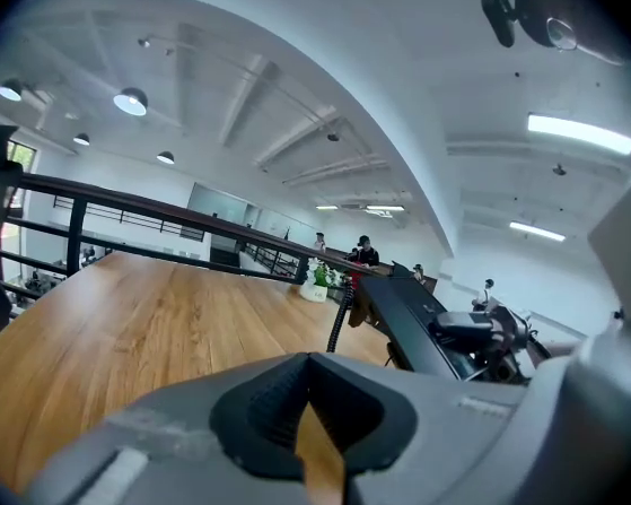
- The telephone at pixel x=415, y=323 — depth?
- Approximately 0.20 metres
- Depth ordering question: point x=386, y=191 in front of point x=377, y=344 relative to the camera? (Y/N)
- N
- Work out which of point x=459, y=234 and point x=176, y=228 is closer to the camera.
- Point x=459, y=234
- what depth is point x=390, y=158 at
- Approximately 1.61 metres
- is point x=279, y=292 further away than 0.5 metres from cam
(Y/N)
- Y
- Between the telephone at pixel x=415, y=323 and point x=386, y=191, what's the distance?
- Approximately 5.21 metres
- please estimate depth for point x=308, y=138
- Approximately 3.73 metres
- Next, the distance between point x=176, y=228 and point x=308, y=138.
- Approximately 4.90 metres
